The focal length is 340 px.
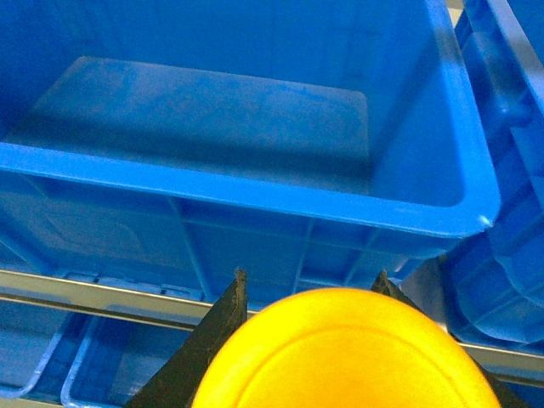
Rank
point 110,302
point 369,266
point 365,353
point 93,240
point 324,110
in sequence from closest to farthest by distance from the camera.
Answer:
point 365,353, point 369,266, point 93,240, point 110,302, point 324,110

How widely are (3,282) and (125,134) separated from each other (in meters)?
0.192

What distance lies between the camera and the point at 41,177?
0.515 feet

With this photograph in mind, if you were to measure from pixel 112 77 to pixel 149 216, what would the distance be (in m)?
0.354

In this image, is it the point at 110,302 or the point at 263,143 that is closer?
the point at 110,302

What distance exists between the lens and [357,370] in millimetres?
60

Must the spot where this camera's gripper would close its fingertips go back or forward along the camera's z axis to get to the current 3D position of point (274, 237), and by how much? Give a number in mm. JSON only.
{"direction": "forward", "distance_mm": 74}

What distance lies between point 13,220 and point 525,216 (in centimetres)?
30.8

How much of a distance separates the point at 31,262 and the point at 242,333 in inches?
9.67

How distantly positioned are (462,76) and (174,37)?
35.0cm

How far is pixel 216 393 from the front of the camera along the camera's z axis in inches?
2.48

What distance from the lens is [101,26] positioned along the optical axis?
0.421 m

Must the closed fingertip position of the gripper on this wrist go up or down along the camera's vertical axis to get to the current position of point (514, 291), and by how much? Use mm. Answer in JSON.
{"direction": "down", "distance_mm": 27}

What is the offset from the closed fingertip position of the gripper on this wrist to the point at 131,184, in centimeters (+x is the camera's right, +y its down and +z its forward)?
(-7.3, -3.5, 4.6)

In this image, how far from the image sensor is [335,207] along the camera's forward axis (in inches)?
5.77

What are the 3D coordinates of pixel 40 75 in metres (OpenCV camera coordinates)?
(-0.286, -0.165, 0.405)

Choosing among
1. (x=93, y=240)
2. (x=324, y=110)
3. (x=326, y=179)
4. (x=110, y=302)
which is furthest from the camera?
(x=324, y=110)

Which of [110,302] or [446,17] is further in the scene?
[110,302]

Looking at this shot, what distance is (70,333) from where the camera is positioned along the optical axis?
0.612 meters

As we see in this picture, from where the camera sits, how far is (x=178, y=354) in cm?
6.9

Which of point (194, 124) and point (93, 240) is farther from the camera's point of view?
point (194, 124)

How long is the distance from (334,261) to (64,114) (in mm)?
386

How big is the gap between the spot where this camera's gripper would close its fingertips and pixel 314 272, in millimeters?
107

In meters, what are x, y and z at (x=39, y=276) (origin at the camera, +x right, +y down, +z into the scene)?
(-0.190, 0.051, 0.269)

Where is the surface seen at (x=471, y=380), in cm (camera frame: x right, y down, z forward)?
(3.6, 3.2, 6.4)

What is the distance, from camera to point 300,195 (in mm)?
149

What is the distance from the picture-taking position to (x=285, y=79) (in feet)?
1.469
